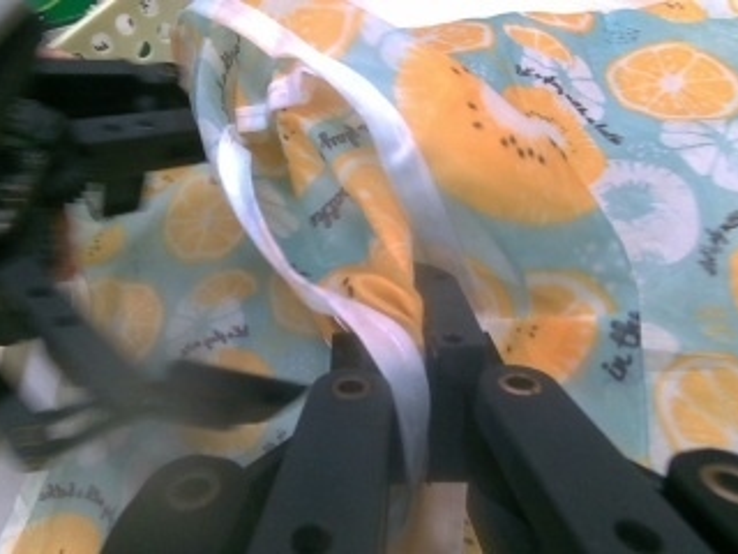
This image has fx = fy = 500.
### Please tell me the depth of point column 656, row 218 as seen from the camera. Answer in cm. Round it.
20

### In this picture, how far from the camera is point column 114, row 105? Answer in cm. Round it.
16

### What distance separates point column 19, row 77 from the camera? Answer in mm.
125

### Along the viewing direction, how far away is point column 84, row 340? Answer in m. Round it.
0.12

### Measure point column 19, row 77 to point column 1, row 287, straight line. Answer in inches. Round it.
2

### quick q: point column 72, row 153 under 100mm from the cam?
No

